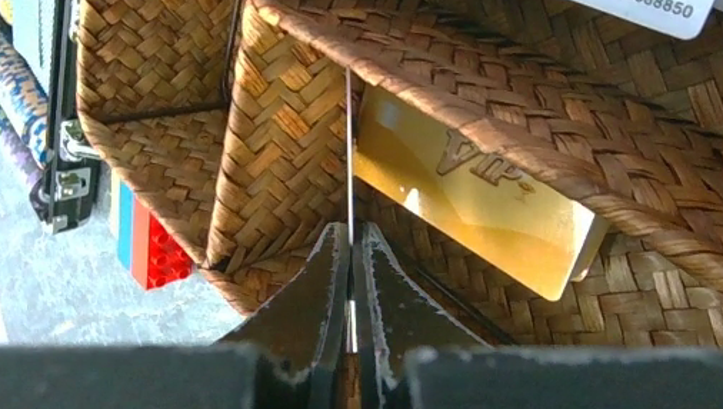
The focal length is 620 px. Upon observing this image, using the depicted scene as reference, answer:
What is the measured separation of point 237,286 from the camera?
0.207m

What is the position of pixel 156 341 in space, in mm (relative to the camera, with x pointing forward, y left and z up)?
(470, 154, -102)

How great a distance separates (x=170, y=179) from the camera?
0.820 ft

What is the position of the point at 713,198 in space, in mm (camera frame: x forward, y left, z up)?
(122, -70, 1)

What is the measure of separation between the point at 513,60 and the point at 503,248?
0.182ft

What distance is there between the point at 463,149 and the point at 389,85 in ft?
0.195

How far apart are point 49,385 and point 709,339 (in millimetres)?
187

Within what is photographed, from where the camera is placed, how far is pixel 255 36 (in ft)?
0.546

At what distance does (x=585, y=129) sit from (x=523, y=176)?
0.041 m

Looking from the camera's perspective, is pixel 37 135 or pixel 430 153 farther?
pixel 37 135

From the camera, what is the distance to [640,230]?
0.105 metres

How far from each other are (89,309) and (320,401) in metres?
0.579

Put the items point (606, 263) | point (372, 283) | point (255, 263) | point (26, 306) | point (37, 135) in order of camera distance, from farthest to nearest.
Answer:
point (26, 306) > point (37, 135) > point (255, 263) > point (606, 263) > point (372, 283)

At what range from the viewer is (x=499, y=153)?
12.0 centimetres

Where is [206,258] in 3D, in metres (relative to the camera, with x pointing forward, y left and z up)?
(0.214, 0.053, -0.018)

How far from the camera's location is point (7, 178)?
2.187 ft

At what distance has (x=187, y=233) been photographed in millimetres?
222

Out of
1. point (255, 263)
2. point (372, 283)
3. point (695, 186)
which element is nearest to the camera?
point (372, 283)

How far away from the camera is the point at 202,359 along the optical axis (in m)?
0.034

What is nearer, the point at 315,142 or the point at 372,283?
the point at 372,283

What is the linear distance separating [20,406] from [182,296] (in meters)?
0.404

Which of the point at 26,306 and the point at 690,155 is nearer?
the point at 690,155

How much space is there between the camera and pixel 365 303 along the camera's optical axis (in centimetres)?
9.4
